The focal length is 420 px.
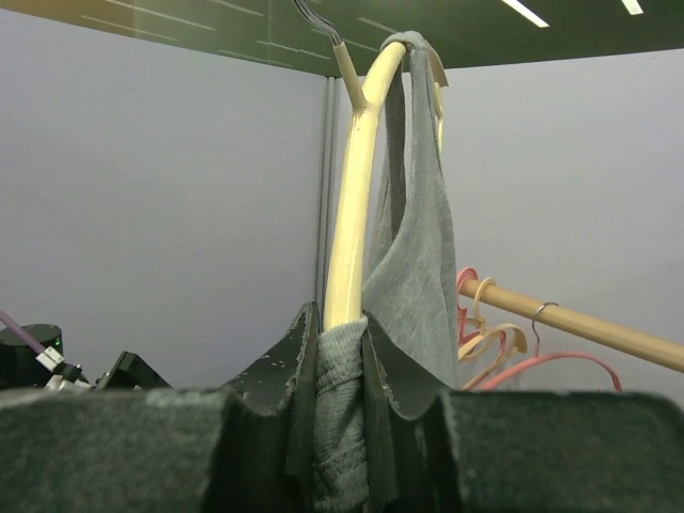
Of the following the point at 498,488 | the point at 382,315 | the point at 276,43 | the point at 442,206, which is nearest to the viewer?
the point at 498,488

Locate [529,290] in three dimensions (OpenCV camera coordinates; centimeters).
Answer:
(34.9, 5.5, 79.3)

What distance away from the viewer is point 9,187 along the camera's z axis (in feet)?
2.27

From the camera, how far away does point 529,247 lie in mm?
783

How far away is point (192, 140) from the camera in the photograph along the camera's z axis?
2.904 ft

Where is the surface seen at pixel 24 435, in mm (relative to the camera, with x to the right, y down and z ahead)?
(-25, 14, 32)

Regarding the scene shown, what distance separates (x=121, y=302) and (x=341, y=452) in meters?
0.88

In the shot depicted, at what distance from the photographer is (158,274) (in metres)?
0.90

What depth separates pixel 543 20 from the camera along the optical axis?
291.8cm

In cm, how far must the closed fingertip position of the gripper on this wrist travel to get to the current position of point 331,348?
3.7

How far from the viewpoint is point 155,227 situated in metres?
0.87

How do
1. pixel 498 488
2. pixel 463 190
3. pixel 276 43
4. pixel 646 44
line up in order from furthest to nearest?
1. pixel 646 44
2. pixel 276 43
3. pixel 463 190
4. pixel 498 488

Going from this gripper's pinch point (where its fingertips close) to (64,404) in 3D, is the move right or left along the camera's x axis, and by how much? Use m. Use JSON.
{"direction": "left", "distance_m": 0.021}

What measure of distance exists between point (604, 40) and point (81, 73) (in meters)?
3.16

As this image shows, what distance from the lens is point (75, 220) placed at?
768mm

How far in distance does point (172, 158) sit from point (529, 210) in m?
0.72

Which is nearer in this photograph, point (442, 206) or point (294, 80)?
point (442, 206)

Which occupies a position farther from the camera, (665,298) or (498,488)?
(665,298)

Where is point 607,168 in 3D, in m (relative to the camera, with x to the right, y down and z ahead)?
(0.431, -0.153, 0.683)

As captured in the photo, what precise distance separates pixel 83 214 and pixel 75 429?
34.82 inches

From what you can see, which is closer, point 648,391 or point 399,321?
point 399,321

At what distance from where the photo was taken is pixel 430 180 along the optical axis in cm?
19.7

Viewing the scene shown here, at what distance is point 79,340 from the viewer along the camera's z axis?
2.673ft

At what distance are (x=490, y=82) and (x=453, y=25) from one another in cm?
266.4

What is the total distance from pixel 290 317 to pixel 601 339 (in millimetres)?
841

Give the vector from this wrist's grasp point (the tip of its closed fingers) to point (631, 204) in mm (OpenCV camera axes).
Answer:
(462, -110, 519)

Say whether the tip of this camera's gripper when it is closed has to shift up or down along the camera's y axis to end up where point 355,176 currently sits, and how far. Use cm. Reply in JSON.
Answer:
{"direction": "up", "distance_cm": 4.7}
